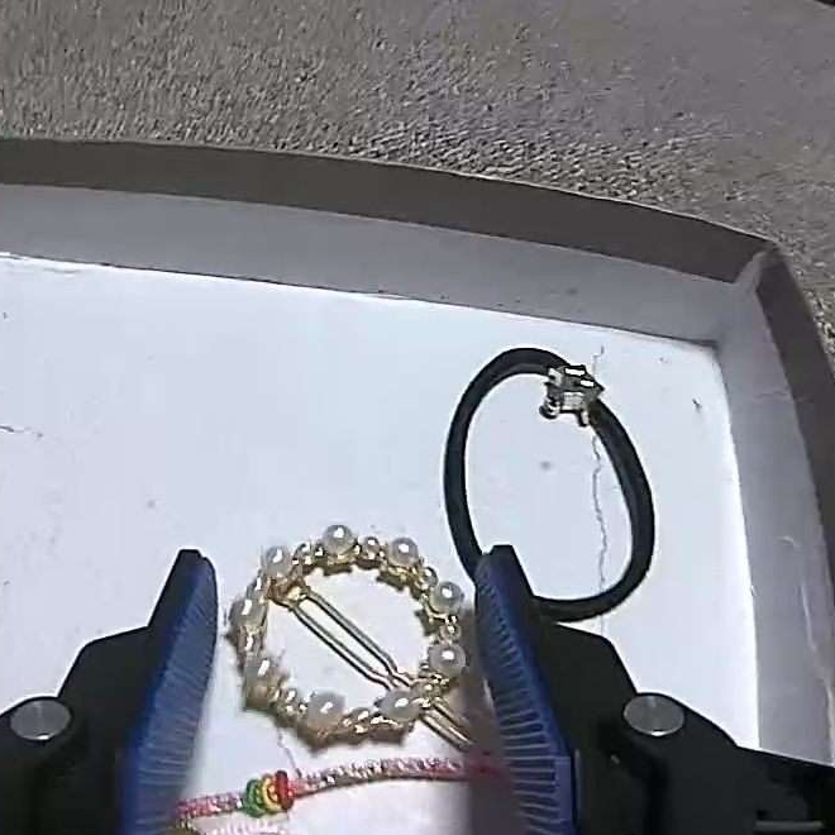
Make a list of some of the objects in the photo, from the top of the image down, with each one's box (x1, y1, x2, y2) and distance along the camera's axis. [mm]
1. black hair tie: [443, 348, 655, 622], 164 mm
2. pearl hair clip: [229, 524, 473, 749], 139 mm

